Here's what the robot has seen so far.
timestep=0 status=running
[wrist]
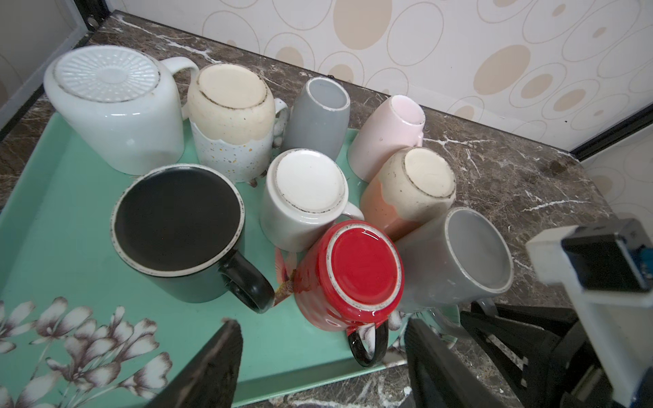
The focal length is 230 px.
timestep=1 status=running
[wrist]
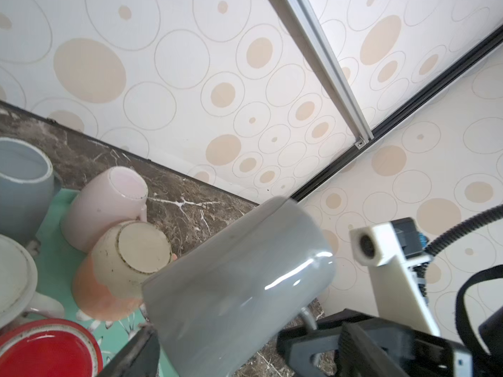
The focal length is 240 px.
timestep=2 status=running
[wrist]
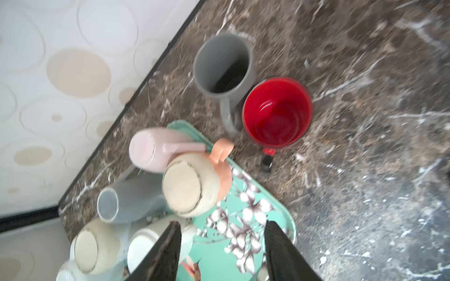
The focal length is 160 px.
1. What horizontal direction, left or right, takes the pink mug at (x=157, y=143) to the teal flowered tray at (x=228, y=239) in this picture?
right
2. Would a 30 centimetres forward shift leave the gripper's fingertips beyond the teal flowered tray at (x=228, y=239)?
yes
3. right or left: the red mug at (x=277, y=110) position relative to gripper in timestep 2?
right
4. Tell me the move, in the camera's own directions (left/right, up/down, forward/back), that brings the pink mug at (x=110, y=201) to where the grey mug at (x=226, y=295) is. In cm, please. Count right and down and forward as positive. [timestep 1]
(15.7, 4.5, -17.2)
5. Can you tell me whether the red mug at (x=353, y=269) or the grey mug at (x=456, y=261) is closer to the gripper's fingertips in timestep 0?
red mug
